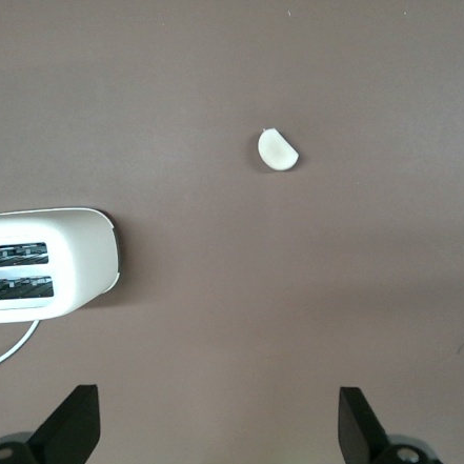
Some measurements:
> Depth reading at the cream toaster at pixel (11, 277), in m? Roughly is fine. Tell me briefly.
0.51 meters.
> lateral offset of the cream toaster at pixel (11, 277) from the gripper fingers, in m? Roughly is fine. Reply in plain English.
0.28 meters left to line up with the cream toaster at pixel (11, 277).
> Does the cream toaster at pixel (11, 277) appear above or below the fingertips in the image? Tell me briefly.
In the image, the cream toaster at pixel (11, 277) is above the fingertips.
